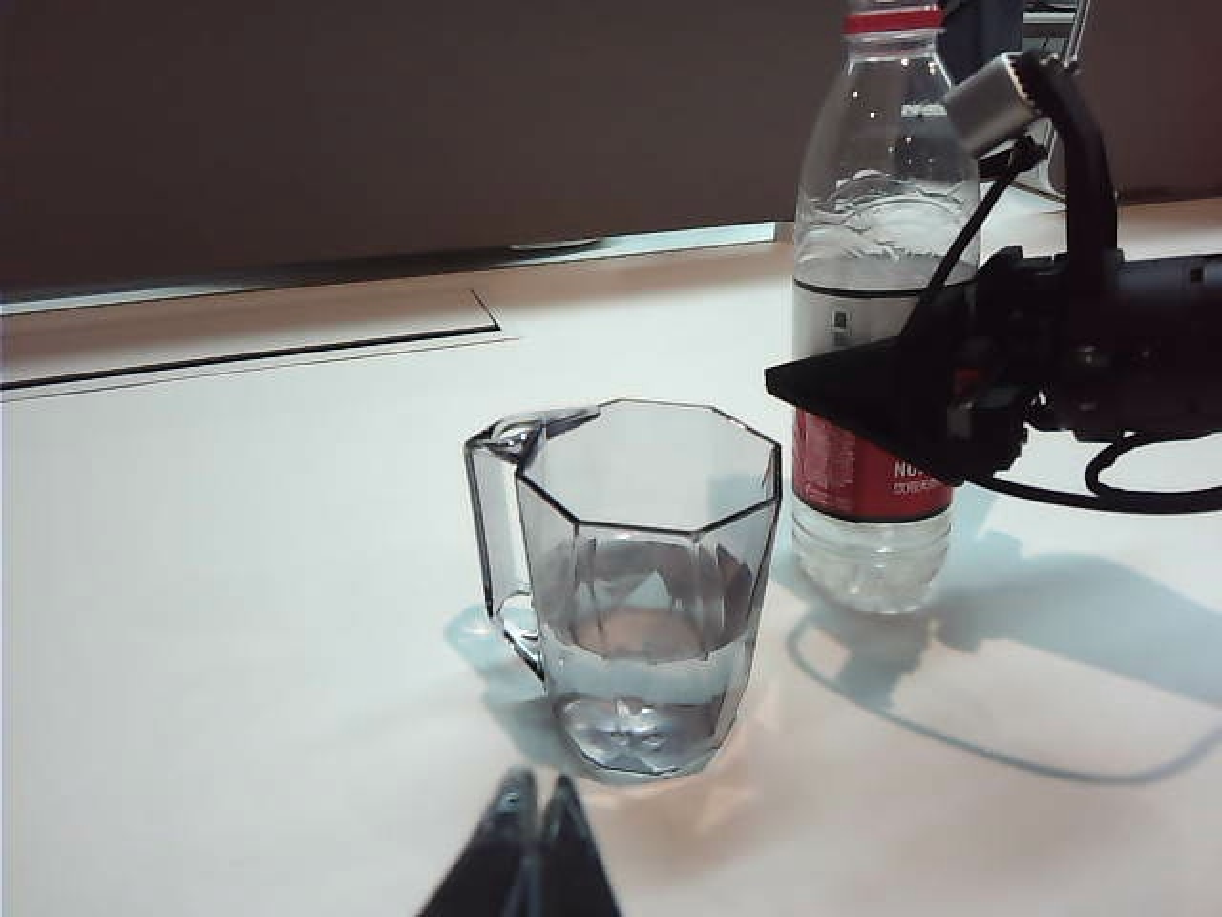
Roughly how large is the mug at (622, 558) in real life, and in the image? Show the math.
True size ≈ 12.1 cm
Opposite edges: (622, 400), (622, 770)
Apparent size = 770 − 400 = 370 px
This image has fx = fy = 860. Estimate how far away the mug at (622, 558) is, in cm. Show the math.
Depth = focal length × true size / apparent size = 860 × 12.1 / 370 = 28.1 cm
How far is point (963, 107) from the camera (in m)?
0.269
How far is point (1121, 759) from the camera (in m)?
0.294
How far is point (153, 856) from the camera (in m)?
0.257
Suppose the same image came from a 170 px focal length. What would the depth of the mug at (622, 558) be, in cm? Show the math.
Depth = focal length × true size / apparent size = 170 × 12.1 / 370 = 5.6 cm
